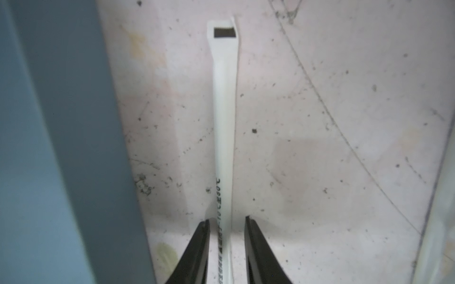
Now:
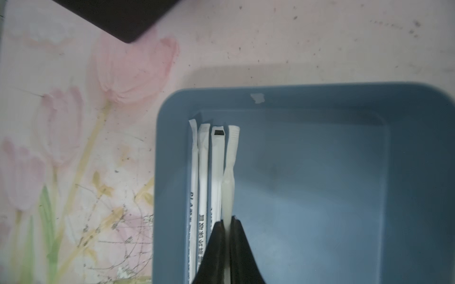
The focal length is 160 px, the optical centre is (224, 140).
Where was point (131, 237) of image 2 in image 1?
out of view
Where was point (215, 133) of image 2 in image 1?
moved
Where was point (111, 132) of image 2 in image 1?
out of view
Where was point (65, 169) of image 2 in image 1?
out of view
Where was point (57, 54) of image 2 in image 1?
out of view
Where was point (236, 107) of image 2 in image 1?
out of view
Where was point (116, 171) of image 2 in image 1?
out of view
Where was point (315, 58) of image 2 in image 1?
out of view
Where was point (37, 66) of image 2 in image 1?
out of view
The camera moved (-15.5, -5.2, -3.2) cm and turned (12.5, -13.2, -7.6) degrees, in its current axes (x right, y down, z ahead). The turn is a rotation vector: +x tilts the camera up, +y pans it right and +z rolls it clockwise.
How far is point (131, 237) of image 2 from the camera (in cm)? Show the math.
Match in image 1: out of view, so can't triangulate
Depth ≈ 18.5 cm
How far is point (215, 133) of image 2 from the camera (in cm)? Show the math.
Match in image 1: it moved, so can't triangulate
Depth ≈ 15.1 cm
